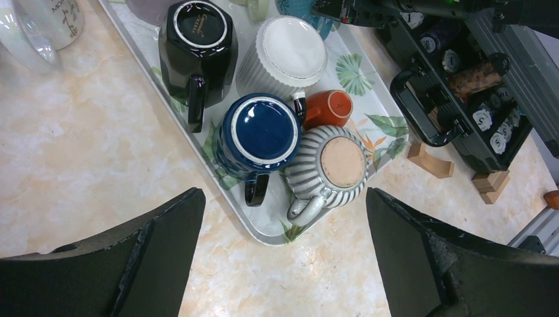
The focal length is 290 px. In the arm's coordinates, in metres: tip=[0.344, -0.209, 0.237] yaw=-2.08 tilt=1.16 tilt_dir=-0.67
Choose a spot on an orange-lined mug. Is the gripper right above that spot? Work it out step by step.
Orange-lined mug: at (329, 104)
Where the gripper would land: (223, 218)
Gap right in the picture: about 0.114 m
Gap up in the picture: about 0.139 m
Picture right, in the arm's axes = (cos(yaw), sin(yaw)) = (cos(-2.08), sin(-2.08)) = (-0.487, -0.873)
Picture up, in the arm's axes = (-sin(yaw), cos(yaw)) = (0.873, -0.487)
Move = gap right * picture right + gap up * picture up = 0.114 * (-0.487, -0.873) + 0.139 * (0.873, -0.487) = (0.066, -0.167) m
New position = tip + move = (0.344, -0.209) + (0.066, -0.167) = (0.410, -0.376) m
Distance to move = sqrt(0.066^2 + (-0.167)^2) = 0.180 m
Lined up (within 0.02 m)? 0.180 >= 0.02, so no
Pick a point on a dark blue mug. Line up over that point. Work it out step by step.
Dark blue mug: at (257, 137)
Where the gripper would land: (223, 218)
Gap right in the picture: about 0.015 m
Gap up in the picture: about 0.075 m
Picture right, in the arm's axes = (cos(yaw), sin(yaw)) = (cos(-2.08), sin(-2.08)) = (-0.487, -0.873)
Picture up, in the arm's axes = (-sin(yaw), cos(yaw)) = (0.873, -0.487)
Move = gap right * picture right + gap up * picture up = 0.015 * (-0.487, -0.873) + 0.075 * (0.873, -0.487) = (0.058, -0.050) m
New position = tip + move = (0.344, -0.209) + (0.058, -0.050) = (0.402, -0.259) m
Distance to move = sqrt(0.058^2 + (-0.050)^2) = 0.077 m
Lined up already (within 0.02 m)? 0.077 >= 0.02, so no
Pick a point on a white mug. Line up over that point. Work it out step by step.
White mug: at (41, 28)
Where the gripper would land: (223, 218)
Gap right in the picture: about -0.194 m
Gap up in the picture: about 0.172 m
Picture right, in the arm's axes = (cos(yaw), sin(yaw)) = (cos(-2.08), sin(-2.08)) = (-0.487, -0.873)
Picture up, in the arm's axes = (-sin(yaw), cos(yaw)) = (0.873, -0.487)
Move = gap right * picture right + gap up * picture up = -0.194 * (-0.487, -0.873) + 0.172 * (0.873, -0.487) = (0.245, 0.086) m
New position = tip + move = (0.344, -0.209) + (0.245, 0.086) = (0.589, -0.123) m
Distance to move = sqrt(0.245^2 + 0.086^2) = 0.260 m
Lined up already (within 0.02 m)? 0.260 >= 0.02, so no
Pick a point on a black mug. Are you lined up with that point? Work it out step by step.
Black mug: at (198, 46)
Where the gripper would land: (223, 218)
Gap right in the picture: about -0.048 m
Gap up in the picture: about 0.140 m
Picture right, in the arm's axes = (cos(yaw), sin(yaw)) = (cos(-2.08), sin(-2.08)) = (-0.487, -0.873)
Picture up, in the arm's axes = (-sin(yaw), cos(yaw)) = (0.873, -0.487)
Move = gap right * picture right + gap up * picture up = -0.048 * (-0.487, -0.873) + 0.140 * (0.873, -0.487) = (0.146, -0.026) m
New position = tip + move = (0.344, -0.209) + (0.146, -0.026) = (0.490, -0.235) m
Distance to move = sqrt(0.146^2 + (-0.026)^2) = 0.148 m
Lined up (within 0.02 m)? 0.148 >= 0.02, so no
